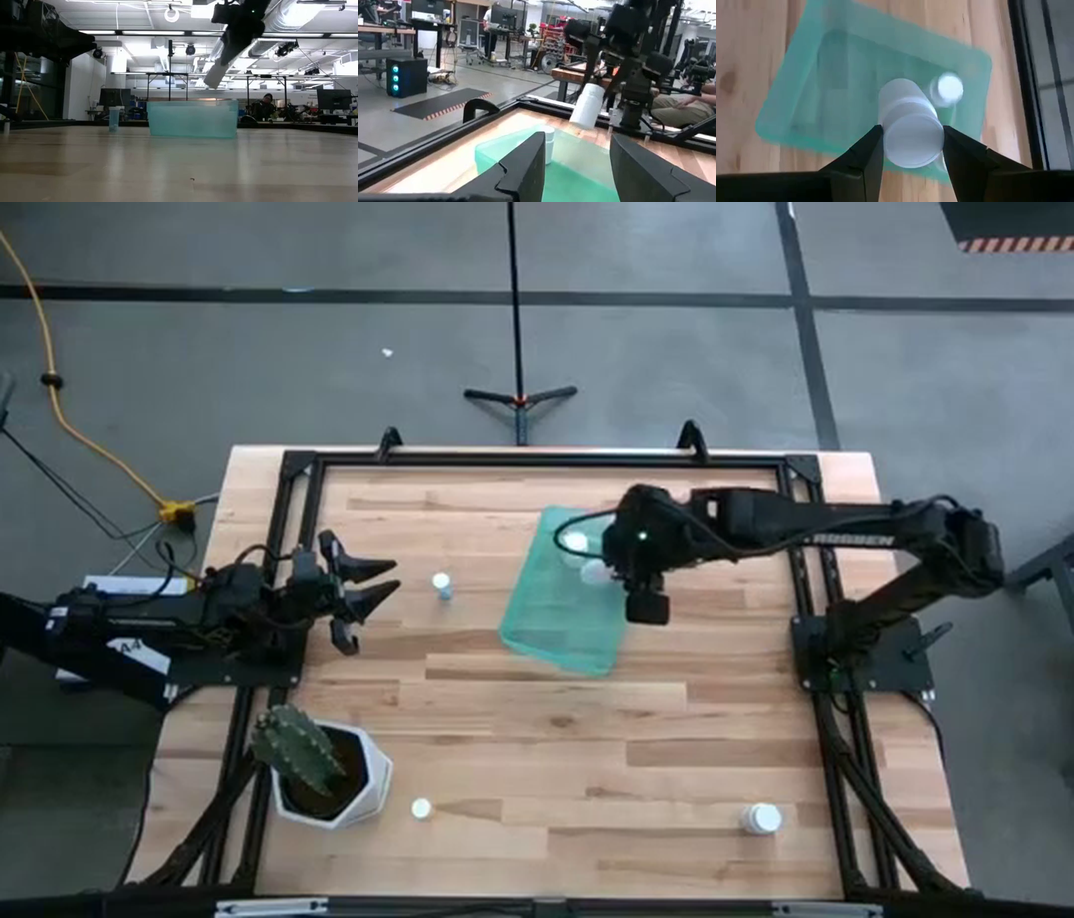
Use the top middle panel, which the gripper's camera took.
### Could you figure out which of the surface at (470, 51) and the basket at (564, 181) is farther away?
surface at (470, 51)

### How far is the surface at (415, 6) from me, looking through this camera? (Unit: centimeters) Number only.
358.6

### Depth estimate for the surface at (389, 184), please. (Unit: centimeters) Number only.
40.7

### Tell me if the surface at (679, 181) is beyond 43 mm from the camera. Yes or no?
yes

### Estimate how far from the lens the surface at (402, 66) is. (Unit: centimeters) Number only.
333.4

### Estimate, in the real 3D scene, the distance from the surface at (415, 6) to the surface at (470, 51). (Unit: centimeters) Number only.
223.4

